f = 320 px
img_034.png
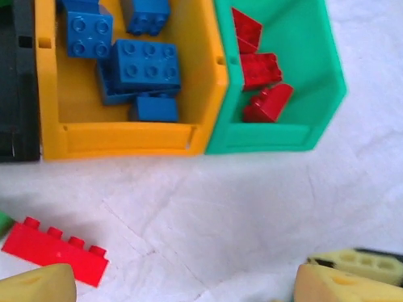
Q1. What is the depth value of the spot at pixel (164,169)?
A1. Roughly 27.3 cm

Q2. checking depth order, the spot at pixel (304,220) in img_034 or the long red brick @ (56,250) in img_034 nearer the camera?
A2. The long red brick @ (56,250) in img_034

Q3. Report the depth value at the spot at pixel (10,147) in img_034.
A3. Roughly 18.8 cm

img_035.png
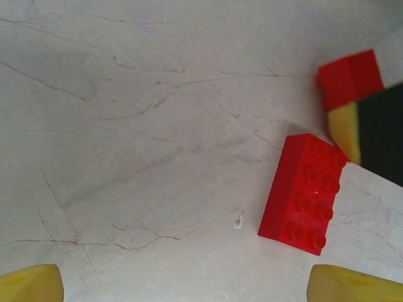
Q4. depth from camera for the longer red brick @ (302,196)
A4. Roughly 17.7 cm

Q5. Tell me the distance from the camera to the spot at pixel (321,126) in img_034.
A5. Roughly 29.7 cm

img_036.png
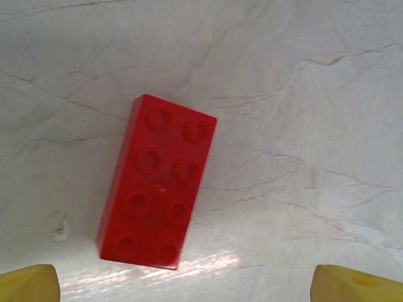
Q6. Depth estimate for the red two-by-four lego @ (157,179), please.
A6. Roughly 11.9 cm

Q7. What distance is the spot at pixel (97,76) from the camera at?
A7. Roughly 12.7 cm

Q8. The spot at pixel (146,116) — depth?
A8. Roughly 11.6 cm

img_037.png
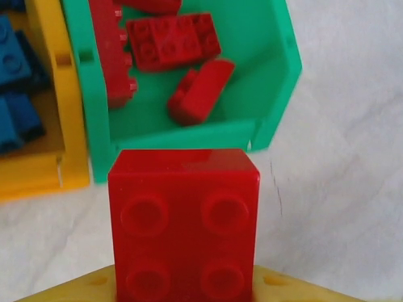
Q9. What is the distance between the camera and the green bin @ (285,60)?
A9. Roughly 18.2 cm

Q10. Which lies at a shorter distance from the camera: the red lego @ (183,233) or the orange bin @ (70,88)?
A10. The red lego

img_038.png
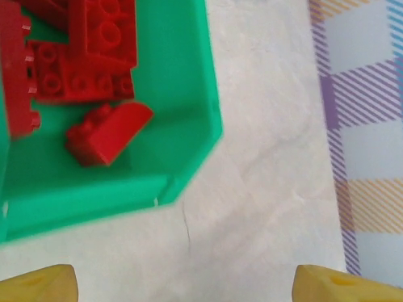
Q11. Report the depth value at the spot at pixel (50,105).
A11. Roughly 18.5 cm

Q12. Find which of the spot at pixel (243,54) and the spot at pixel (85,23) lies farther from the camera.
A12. The spot at pixel (243,54)

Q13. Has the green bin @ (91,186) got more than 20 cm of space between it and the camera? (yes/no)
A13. No

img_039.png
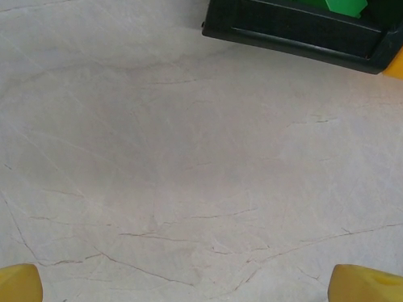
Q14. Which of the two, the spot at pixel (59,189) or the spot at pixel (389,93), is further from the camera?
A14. The spot at pixel (389,93)

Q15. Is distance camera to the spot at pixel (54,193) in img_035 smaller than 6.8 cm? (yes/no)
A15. No

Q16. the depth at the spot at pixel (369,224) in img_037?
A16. Roughly 29.1 cm

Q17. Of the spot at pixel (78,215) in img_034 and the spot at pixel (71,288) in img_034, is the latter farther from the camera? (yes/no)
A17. No

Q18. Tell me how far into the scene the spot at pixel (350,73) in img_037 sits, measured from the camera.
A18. Roughly 30.3 cm

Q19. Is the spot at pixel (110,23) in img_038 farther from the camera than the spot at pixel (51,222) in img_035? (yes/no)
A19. Yes

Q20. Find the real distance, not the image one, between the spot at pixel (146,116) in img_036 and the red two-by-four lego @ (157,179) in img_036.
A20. Roughly 2.4 cm

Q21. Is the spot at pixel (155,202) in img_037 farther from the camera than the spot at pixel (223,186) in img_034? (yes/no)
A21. No

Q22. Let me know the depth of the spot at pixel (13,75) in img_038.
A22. Roughly 14.3 cm

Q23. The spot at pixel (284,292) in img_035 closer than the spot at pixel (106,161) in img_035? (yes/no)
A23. No

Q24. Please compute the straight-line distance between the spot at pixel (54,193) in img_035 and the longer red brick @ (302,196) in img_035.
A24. Roughly 12.8 cm

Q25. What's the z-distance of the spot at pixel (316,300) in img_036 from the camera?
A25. Roughly 9.1 cm

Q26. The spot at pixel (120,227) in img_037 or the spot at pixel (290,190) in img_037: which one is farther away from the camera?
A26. The spot at pixel (290,190) in img_037

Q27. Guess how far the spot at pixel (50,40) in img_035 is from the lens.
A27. Roughly 14.4 cm

